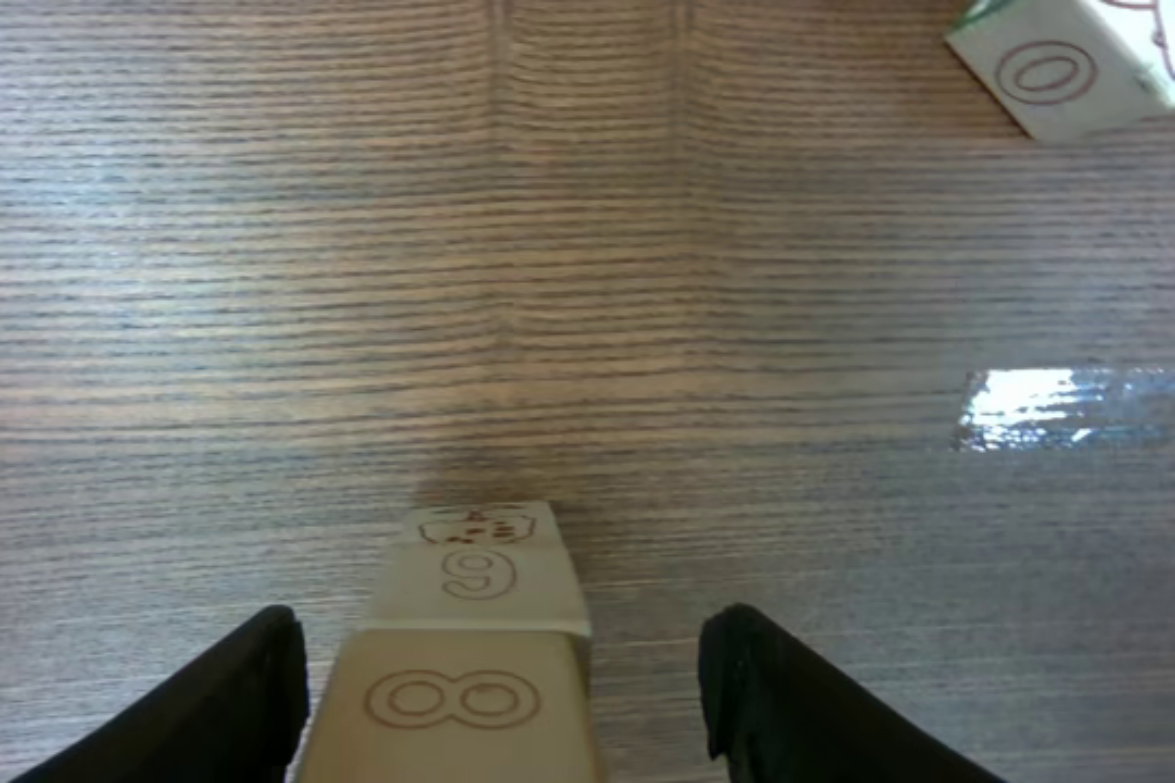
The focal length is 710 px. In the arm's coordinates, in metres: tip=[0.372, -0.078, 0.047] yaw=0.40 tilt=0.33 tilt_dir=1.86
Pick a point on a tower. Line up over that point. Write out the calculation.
Tower: pixel (473, 701)
Where the gripper would land: (507, 643)
Error right in the image ≈ -0.004 m
Error up in the image ≈ 0.000 m
Image right, in the arm's axes = (cos(yaw), sin(yaw)) = (cos(0.40), sin(0.40)) = (0.921, 0.389)
Image up, in the arm's axes = (-sin(yaw), cos(yaw)) = (-0.389, 0.921)
Move = error right × image right + error up × image up = -0.004 × (0.921, 0.389) + 0.000 × (-0.389, 0.921) = (-0.004, -0.002) m
New position = tip + move = (0.372, -0.078) + (-0.004, -0.002) = (0.368, -0.080) m
Distance to move = √((-0.004)² + (-0.002)²) = 0.004 m
Lined up already (within 0.02 m)? 0.004 < 0.02, so yes
